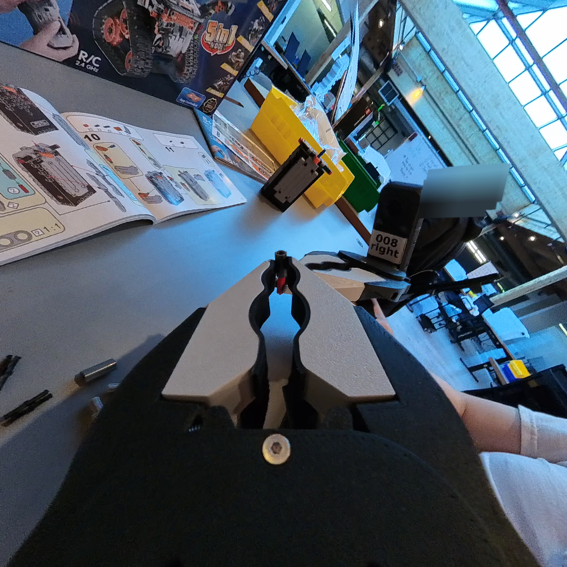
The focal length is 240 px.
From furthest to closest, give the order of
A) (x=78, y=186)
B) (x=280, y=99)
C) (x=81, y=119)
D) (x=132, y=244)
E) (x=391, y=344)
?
(x=280, y=99) → (x=81, y=119) → (x=132, y=244) → (x=78, y=186) → (x=391, y=344)

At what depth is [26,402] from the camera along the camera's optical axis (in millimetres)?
111

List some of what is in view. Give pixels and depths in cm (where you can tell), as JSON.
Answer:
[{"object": "open instruction booklet", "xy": [101, 172], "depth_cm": 19.1}, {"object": "red axle", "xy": [280, 283]}, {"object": "grey desk", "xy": [172, 276], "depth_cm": 20.9}, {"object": "grey sleeve", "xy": [95, 371], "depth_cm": 13.3}, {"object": "small dark pin", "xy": [280, 259], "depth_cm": 13.8}]

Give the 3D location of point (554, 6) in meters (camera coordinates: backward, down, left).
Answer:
(-4.307, -5.019, -4.912)

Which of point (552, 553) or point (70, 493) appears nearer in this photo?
point (70, 493)

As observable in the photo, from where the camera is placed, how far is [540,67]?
4.249 m

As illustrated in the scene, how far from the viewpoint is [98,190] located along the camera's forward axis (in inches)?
7.06

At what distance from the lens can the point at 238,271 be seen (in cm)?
27.7

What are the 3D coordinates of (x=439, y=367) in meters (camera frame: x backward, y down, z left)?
(-3.338, 1.183, -2.190)

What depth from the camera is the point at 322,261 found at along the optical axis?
0.672 ft

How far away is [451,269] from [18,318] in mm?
5317

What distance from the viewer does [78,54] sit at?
0.253 metres

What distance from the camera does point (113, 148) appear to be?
9.04 inches

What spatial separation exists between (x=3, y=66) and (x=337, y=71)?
5.985m

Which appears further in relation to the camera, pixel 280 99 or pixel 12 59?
pixel 280 99

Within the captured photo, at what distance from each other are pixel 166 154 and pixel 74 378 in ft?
0.880

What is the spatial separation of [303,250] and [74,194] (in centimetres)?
32.5

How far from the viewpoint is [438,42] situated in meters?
4.475
